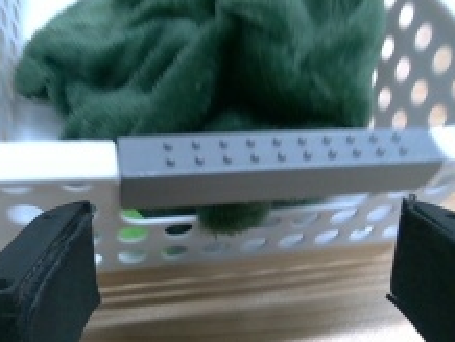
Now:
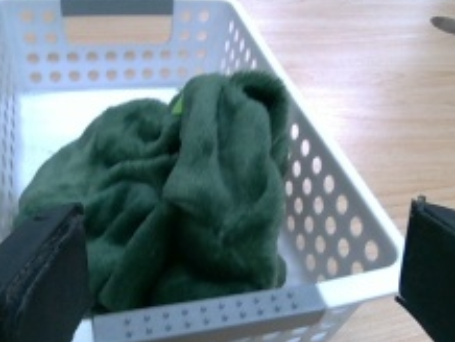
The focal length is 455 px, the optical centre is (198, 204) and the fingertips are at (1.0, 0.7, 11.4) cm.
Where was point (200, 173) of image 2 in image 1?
out of view
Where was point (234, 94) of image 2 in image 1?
out of view
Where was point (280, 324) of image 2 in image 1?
[377, 179]
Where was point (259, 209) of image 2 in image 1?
[356, 22]
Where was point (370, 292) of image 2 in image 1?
out of view
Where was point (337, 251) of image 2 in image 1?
[427, 122]
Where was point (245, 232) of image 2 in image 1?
[333, 52]
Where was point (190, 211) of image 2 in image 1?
[258, 21]
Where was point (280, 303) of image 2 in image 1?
[384, 146]
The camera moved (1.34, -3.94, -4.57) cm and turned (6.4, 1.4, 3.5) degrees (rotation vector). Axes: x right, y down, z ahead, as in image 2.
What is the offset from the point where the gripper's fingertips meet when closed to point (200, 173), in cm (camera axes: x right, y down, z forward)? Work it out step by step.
Same point in image 1: out of view, so can't triangulate
Estimated depth ≈ 18.1 cm
Right of the camera = (x − centre x) × depth / focal length = (200 − 198) × 18.1 / 455 = 0.1 cm
Down from the camera = (y − centre y) × depth / focal length = (173 − 204) × 18.1 / 455 = -1.2 cm
Offset = (right, down, depth) − fingertips = (0.1, -1.2, 18.1) − (1.0, 0.7, 11.4) = (-0.9, -1.9, 6.7) cm
Would the fingertips close on that exact spot? no
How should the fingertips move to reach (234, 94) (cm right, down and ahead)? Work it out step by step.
Same point in image 1: out of view, so can't triangulate
Estimated depth ≈ 19.7 cm
Right of the camera = (x − centre x) × depth / focal length = (234 − 198) × 19.7 / 455 = 1.6 cm
Down from the camera = (y − centre y) × depth / focal length = (94 − 204) × 19.7 / 455 = -4.8 cm
Offset = (right, down, depth) − fingertips = (1.6, -4.8, 19.7) − (1.0, 0.7, 11.4) = (0.6, -5.5, 8.3) cm
Would the fingertips close on that exact spot? no
